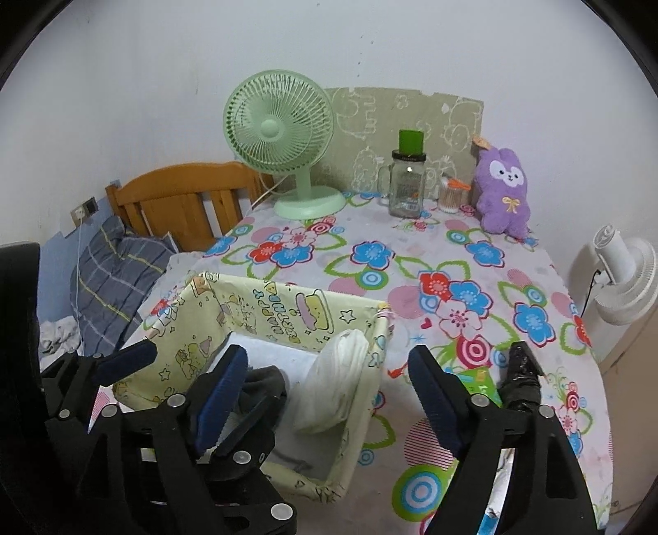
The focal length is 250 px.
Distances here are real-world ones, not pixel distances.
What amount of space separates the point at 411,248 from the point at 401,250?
21 millimetres

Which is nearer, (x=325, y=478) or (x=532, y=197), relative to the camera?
(x=325, y=478)

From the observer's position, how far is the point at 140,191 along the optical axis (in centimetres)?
80.7

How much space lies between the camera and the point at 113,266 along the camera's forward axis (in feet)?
2.453

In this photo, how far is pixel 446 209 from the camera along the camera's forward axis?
534 millimetres

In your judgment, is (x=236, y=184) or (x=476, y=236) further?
(x=236, y=184)

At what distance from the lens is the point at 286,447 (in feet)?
0.629

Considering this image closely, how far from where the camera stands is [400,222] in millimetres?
505

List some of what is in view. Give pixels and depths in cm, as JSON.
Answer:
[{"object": "dark grey drawstring pouch", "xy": [263, 382], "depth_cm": 21.1}, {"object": "green desk fan", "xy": [287, 139], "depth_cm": 39.6}, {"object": "yellow cartoon-print fabric basket", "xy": [263, 304], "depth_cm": 23.8}, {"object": "purple plush toy", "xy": [503, 189], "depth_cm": 41.8}, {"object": "folded white cloth", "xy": [333, 382], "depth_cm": 15.8}]

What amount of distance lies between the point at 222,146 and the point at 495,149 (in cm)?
76.0

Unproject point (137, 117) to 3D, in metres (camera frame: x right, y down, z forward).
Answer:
(-0.730, -0.637, 0.614)

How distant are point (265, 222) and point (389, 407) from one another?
0.459m

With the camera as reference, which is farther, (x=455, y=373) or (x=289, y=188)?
(x=289, y=188)

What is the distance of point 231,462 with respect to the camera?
0.070m

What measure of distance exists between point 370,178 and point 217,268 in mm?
441

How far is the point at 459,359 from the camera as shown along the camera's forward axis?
0.253m

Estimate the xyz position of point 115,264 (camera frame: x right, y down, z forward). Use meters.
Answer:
(-0.850, -0.070, 0.755)

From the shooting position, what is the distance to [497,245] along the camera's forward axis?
421mm
